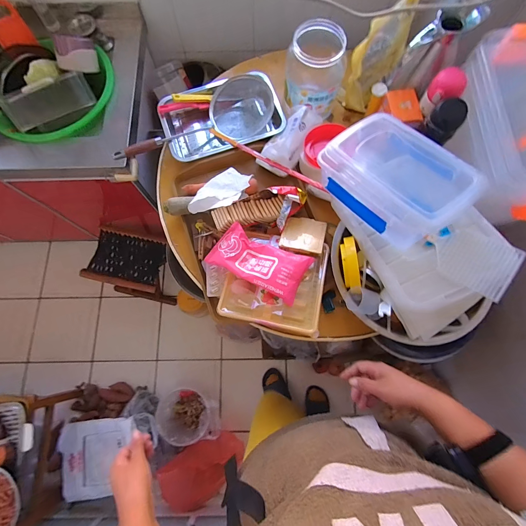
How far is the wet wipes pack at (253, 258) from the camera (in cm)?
61.0
